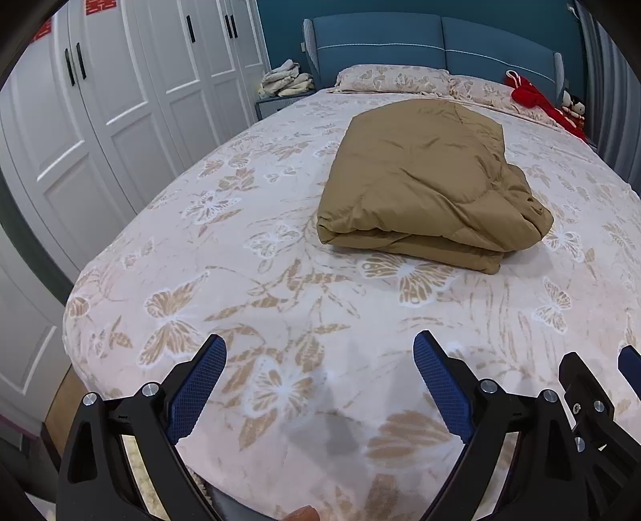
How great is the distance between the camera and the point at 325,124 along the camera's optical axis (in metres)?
0.69

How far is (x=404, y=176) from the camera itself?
0.738 ft

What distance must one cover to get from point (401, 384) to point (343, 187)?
0.651 feet

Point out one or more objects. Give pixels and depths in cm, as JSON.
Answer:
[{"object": "pink butterfly-print bedspread", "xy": [280, 304], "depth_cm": 24.7}]

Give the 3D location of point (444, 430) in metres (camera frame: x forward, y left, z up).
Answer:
(0.141, -0.091, -0.120)

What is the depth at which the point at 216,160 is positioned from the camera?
57.4 centimetres

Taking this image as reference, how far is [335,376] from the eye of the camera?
0.620ft

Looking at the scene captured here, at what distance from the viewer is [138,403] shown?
55mm

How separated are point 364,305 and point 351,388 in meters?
0.08

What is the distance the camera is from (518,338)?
178 millimetres

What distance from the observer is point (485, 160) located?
224mm

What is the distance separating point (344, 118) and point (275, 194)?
1.712 ft

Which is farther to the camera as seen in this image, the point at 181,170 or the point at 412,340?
the point at 181,170

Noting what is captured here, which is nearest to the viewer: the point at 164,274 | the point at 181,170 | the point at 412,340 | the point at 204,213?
the point at 412,340

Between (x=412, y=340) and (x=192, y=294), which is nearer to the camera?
(x=412, y=340)

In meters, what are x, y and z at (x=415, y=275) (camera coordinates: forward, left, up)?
(0.252, -0.099, -0.007)

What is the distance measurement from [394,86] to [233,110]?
1081 mm

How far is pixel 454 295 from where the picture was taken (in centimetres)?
22.6
